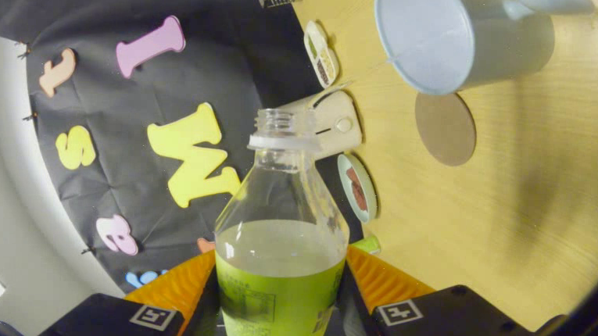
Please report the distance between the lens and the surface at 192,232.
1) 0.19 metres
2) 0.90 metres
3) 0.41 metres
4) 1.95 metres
2)
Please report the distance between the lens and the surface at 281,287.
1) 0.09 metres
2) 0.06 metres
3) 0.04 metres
1)
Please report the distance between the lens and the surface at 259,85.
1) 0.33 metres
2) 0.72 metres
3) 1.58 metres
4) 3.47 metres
2)
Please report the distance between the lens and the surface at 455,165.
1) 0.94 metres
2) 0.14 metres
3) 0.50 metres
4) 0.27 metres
4)
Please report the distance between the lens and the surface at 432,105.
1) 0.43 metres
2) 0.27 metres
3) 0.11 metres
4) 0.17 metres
2)
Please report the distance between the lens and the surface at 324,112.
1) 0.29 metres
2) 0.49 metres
2)
